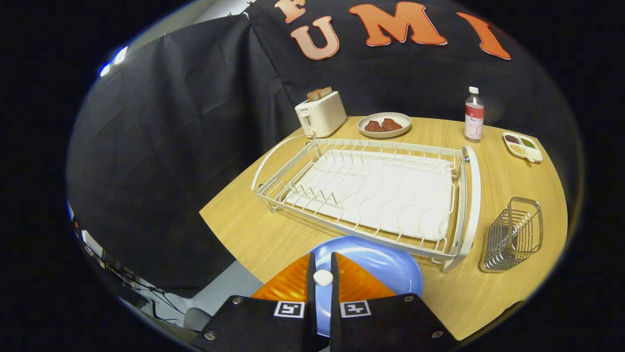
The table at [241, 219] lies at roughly 43 cm from the camera.
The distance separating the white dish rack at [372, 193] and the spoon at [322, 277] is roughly 28 cm.
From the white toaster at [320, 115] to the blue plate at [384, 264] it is 56 cm.
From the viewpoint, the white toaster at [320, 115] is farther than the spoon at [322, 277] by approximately 50 cm.
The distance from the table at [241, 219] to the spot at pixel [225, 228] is 6 cm.
